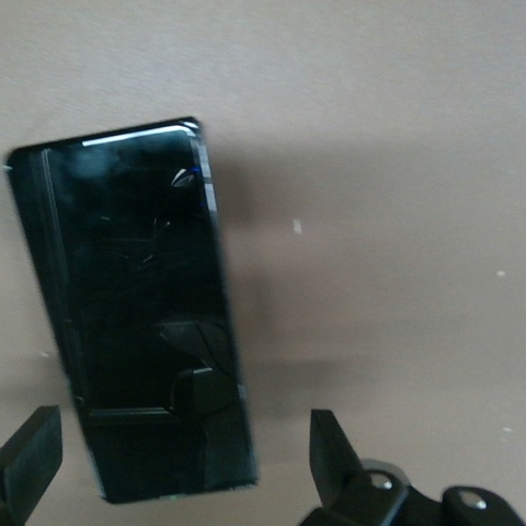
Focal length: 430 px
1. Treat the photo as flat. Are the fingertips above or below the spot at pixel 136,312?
below
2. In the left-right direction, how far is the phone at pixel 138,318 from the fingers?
18 mm to the left
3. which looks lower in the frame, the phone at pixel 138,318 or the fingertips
the fingertips
